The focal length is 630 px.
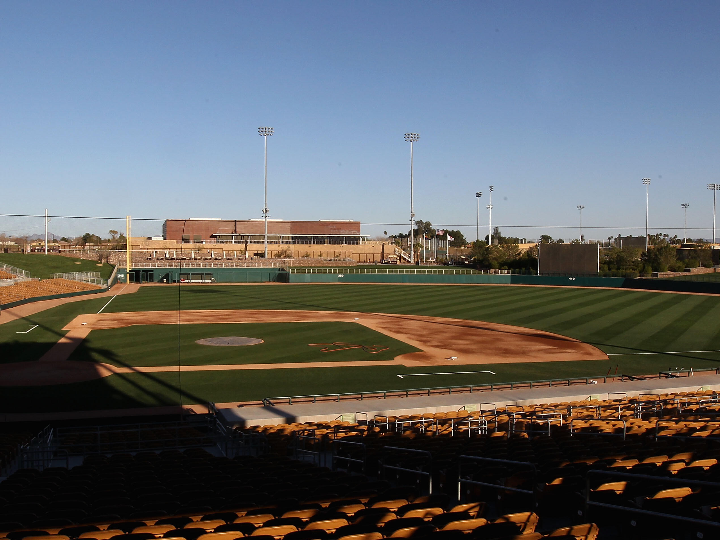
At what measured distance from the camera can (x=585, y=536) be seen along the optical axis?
17.2ft

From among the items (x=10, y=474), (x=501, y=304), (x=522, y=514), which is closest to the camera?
(x=522, y=514)

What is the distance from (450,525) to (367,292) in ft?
195

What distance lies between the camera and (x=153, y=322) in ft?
136

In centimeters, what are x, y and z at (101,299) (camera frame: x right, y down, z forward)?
(-2168, 245, 5175)

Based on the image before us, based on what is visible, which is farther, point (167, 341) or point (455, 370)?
point (167, 341)

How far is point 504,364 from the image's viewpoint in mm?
29952

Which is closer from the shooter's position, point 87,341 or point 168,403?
point 168,403

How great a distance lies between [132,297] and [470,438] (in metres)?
46.6

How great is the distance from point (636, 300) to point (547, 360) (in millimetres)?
30061

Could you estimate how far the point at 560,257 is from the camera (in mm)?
75539

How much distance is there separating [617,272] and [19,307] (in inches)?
2595

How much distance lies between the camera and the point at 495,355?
3202 cm

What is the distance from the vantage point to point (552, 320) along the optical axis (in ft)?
146

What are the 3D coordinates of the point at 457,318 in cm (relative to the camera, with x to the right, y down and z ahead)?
(703, 356, 4608)

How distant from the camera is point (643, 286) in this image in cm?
6833

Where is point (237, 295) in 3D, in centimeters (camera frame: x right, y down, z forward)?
(-1163, 249, 5926)

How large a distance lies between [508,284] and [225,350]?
50.7 meters

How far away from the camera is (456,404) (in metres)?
20.0

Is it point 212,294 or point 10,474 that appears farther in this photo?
point 212,294

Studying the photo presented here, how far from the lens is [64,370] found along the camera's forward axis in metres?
26.8

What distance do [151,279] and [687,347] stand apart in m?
54.6

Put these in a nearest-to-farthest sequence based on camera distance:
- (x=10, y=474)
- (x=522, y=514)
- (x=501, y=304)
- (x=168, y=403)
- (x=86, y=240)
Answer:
(x=522, y=514) < (x=10, y=474) < (x=168, y=403) < (x=86, y=240) < (x=501, y=304)
